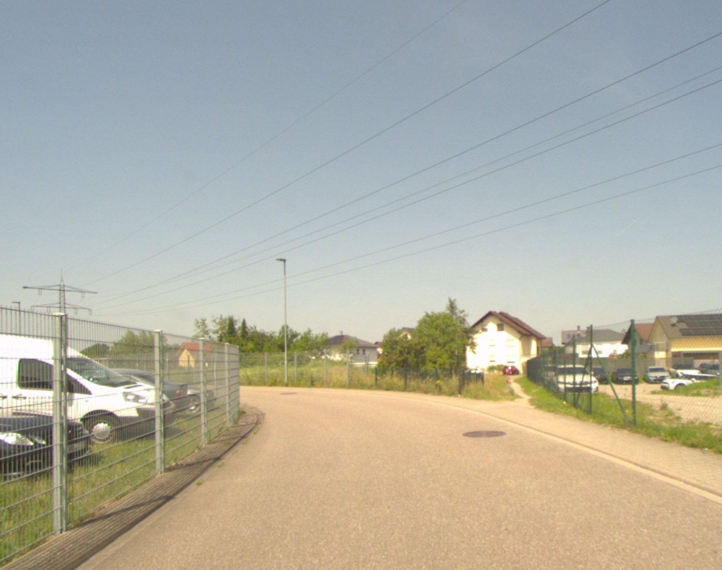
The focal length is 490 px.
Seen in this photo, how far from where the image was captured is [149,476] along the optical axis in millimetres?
7244

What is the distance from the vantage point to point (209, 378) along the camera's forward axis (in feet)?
34.0

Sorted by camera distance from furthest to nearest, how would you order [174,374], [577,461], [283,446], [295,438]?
1. [295,438]
2. [283,446]
3. [174,374]
4. [577,461]

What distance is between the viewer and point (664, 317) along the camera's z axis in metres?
54.5

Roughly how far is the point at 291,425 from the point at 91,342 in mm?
8214

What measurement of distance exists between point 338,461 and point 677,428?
975 cm

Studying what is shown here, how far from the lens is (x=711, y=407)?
1587cm

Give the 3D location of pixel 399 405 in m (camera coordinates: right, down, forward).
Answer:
(1.39, 4.27, 16.96)

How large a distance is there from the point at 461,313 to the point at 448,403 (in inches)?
2135

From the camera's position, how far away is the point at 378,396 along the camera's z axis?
831 inches

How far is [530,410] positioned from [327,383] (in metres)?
15.5

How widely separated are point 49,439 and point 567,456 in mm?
6930

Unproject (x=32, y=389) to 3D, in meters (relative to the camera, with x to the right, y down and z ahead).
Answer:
(-2.86, 0.94, 4.60)

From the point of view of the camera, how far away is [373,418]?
1362 cm

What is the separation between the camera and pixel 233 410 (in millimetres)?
13052

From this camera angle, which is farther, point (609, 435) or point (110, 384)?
point (609, 435)

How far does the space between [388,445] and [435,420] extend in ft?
12.8

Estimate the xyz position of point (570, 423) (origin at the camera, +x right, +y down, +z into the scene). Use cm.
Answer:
(496, 320, 1062)

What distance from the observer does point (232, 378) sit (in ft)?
42.9

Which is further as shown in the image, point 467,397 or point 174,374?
point 467,397

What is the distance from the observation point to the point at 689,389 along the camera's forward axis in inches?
959

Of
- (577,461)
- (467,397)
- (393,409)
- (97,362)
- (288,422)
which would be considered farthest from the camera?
(467,397)

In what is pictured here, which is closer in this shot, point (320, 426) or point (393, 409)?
point (320, 426)
